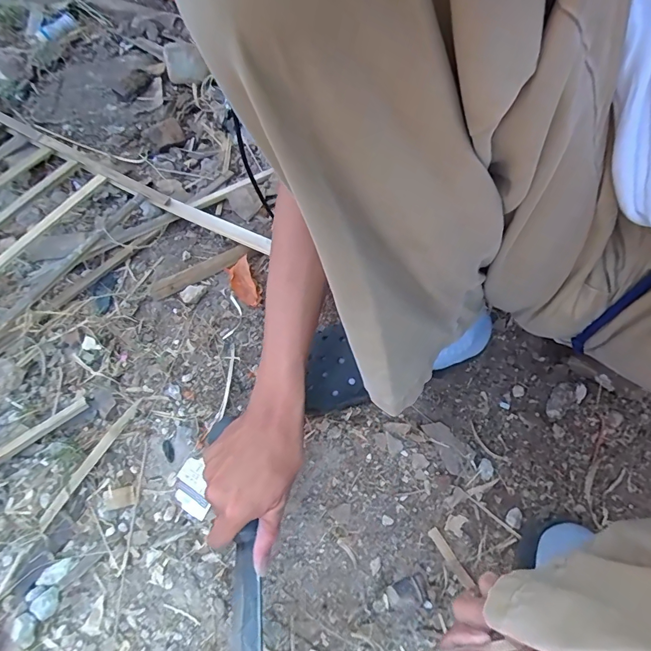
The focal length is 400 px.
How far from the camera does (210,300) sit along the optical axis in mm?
599

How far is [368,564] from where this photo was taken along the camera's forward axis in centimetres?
44.5

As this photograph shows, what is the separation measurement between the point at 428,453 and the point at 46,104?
0.952 m

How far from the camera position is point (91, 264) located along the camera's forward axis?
0.628 meters

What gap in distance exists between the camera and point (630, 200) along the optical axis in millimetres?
245

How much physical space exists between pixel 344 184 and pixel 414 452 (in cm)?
40.0

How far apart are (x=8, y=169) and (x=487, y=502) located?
88.3cm

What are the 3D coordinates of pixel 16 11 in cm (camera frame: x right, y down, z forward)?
(-74.9, -76.3, 96.7)

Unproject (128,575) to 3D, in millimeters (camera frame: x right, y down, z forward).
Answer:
(-212, 270, 429)

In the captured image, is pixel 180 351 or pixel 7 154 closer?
pixel 180 351

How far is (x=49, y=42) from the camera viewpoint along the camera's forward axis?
2.891 feet

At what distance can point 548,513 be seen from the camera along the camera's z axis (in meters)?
0.477

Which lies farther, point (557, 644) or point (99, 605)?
point (99, 605)

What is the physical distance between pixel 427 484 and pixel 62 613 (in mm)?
417

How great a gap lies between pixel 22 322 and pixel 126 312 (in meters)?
0.127

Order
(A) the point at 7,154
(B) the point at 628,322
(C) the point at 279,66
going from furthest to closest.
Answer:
(A) the point at 7,154 > (B) the point at 628,322 > (C) the point at 279,66

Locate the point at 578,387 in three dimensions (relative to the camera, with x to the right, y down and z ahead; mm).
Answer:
(335, 82, 527)

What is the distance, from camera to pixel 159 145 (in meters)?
0.740

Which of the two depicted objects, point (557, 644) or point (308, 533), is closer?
point (557, 644)

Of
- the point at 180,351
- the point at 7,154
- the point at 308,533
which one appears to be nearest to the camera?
the point at 308,533

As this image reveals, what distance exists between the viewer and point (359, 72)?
12.1 centimetres

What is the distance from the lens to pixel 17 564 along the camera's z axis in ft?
1.395

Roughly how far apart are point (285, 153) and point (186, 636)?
1.571 feet
